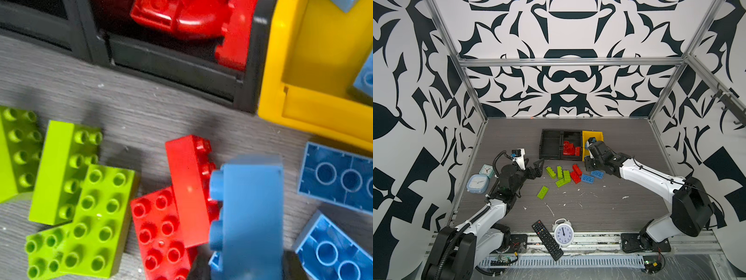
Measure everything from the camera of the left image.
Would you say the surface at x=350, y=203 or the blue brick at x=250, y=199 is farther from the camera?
The surface at x=350, y=203
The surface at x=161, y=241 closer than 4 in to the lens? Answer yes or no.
No
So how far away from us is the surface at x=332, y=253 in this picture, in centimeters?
17 cm
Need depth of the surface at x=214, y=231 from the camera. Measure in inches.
4 in
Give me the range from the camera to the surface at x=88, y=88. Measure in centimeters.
25 cm
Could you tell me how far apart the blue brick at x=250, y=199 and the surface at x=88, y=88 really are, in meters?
0.20 m
